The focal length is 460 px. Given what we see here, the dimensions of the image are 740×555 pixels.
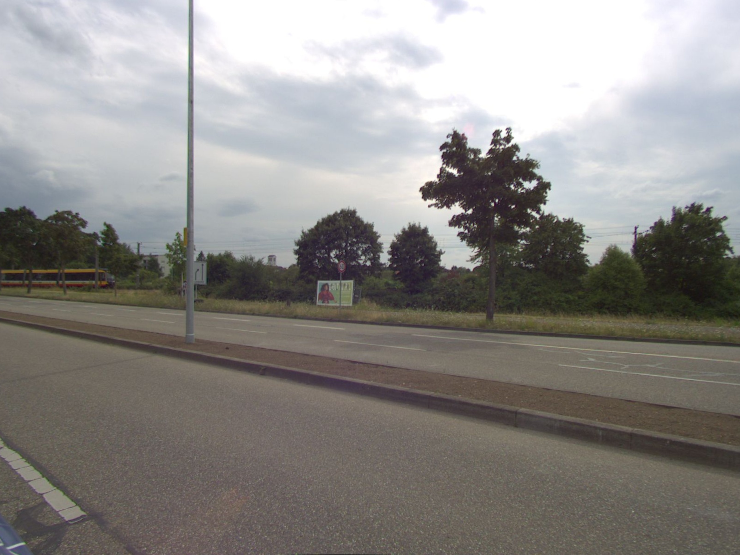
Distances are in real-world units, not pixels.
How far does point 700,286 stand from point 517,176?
4267 cm

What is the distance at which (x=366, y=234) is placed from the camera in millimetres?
53971

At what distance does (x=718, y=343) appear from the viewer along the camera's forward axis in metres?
16.0

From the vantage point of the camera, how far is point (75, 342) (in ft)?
39.6

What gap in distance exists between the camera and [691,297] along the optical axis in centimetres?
5089

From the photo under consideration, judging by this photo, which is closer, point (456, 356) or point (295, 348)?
point (456, 356)

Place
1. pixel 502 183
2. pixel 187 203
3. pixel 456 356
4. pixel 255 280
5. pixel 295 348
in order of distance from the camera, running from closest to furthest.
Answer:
pixel 187 203, pixel 456 356, pixel 295 348, pixel 502 183, pixel 255 280

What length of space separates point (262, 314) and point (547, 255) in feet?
122

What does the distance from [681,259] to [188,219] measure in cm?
5088

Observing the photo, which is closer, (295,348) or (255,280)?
(295,348)

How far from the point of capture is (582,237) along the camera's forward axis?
53832 millimetres

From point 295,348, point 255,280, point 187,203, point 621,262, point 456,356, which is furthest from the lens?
point 255,280

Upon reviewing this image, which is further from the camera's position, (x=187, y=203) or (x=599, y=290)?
(x=599, y=290)

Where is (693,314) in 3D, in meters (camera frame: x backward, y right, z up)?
(-45.74, 30.71, -3.38)

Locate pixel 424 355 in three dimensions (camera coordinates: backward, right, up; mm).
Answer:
(-10901, 1265, -1783)

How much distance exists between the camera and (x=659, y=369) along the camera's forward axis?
9.38 metres

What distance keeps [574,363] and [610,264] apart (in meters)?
42.3

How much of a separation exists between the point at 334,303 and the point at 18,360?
23.6 metres

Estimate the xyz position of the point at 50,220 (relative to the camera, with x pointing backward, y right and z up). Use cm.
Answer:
(-4826, -3472, 600)

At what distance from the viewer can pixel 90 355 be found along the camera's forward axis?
9.95 meters

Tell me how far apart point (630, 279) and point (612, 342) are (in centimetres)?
3520

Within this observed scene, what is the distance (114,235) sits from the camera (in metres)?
42.3

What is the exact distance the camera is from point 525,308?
1893 inches
